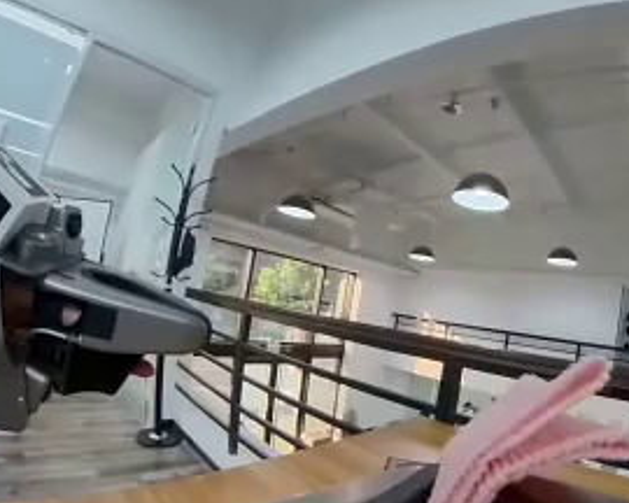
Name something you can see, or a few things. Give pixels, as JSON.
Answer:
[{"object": "cloth", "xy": [492, 483]}]

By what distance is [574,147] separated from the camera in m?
3.645

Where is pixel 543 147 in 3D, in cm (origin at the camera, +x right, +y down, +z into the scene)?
(276.1, -142.1, 376.1)

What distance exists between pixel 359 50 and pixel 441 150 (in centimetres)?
343.6

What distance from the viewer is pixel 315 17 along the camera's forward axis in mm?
2151

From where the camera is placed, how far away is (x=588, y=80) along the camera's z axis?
2.595 m

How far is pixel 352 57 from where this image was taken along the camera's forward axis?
1.647 m

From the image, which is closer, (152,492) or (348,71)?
(152,492)

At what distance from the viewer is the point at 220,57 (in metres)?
2.486

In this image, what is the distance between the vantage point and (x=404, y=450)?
0.649m

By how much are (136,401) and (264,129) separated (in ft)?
6.678

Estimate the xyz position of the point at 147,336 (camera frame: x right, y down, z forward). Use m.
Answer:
(-0.087, 0.041, 0.185)

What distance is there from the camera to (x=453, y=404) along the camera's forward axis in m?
0.941

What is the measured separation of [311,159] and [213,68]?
317.4 cm

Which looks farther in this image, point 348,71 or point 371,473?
point 348,71

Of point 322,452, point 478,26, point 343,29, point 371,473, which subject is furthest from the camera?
point 343,29

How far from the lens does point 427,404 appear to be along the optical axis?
3.334 ft

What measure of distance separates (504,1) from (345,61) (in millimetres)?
812
